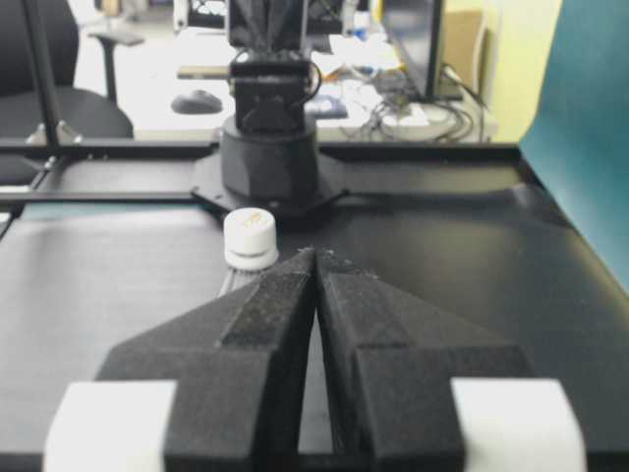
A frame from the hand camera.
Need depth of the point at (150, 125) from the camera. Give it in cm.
98.8

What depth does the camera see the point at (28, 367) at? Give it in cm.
54.2

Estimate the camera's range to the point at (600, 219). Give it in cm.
70.6

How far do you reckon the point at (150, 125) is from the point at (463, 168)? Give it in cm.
47.9

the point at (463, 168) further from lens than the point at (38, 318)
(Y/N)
Y

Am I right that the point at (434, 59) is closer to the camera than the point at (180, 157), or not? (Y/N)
N

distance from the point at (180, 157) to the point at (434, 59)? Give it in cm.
47.3

